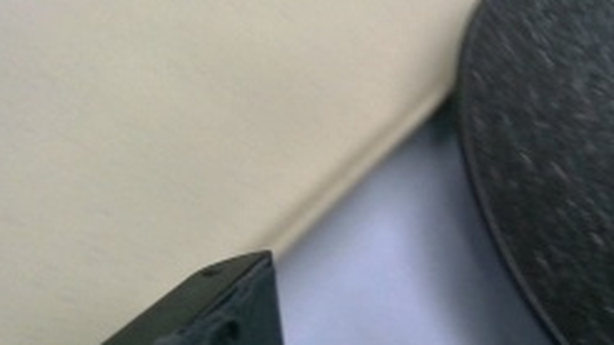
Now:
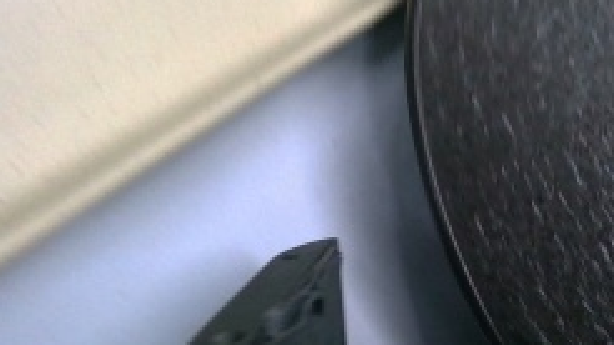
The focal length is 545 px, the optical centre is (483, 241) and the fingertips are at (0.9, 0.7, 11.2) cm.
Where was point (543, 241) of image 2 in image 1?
[608, 265]
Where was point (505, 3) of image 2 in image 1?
[540, 69]
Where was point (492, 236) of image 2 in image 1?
[556, 266]
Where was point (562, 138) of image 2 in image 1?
out of view
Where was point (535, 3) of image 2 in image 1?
[569, 62]
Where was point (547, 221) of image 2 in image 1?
[610, 247]
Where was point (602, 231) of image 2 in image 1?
out of view
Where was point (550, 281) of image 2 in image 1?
out of view
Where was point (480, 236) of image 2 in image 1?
[543, 268]
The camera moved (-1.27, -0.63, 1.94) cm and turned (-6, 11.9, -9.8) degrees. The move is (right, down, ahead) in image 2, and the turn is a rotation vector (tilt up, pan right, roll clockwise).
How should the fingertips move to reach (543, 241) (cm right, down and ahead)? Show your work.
Match in image 1: (608, 265)
Lens distortion: small
Without the rotation = (608, 265) rotated by (6, -11.9, 9.8) degrees = (492, 219)
Shift in x = 492 - 543 = -51 px
Pixels from centre = 492 - 483 = 9 px
Depth = (focal length · move right - pixels from centre · move ahead) / shift = (545 · (-1.27) - 9 · 1.94) / (-51) = (-692.15 - 17.46) / (-51) = -709.61 / (-51) = 13.9 cm
Right of the camera = (x - centre x) · depth / focal length = (543 - 483) · 13.9 / 545 = 1.5 cm
Down from the camera = (y - centre y) · depth / focal length = (241 - 241) · 13.9 / 545 = 0.0 cm
Offset = (right, down, depth) - fingertips = (1.5, 0.0, 13.9) - (0.9, 0.7, 11.2) = (0.6, -0.7, 2.7) cm
Between the fingers? no
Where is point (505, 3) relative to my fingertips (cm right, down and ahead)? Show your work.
Match in image 1: (540, 69)
Lens distortion: small
Without the rotation = (540, 69) rotated by (6, -11.9, 9.8) degrees = (461, 8)
Shift in x = 461 - 505 = -44 px
Pixels from centre = 461 - 483 = -22 px
Depth = (focal length · move right - pixels from centre · move ahead) / shift = (545 · (-1.27) - (-22) · 1.94) / (-44) = (-692.15 - (-42.68)) / (-44) = -649.47 / (-44) = 14.8 cm
Right of the camera = (x - centre x) · depth / focal length = (505 - 483) · 14.8 / 545 = 0.6 cm
Down from the camera = (y - centre y) · depth / focal length = (3 - 241) · 14.8 / 545 = -6.5 cm
Offset = (right, down, depth) - fingertips = (0.6, -6.5, 14.8) - (0.9, 0.7, 11.2) = (-0.3, -7.2, 3.6) cm
Between the fingers? no
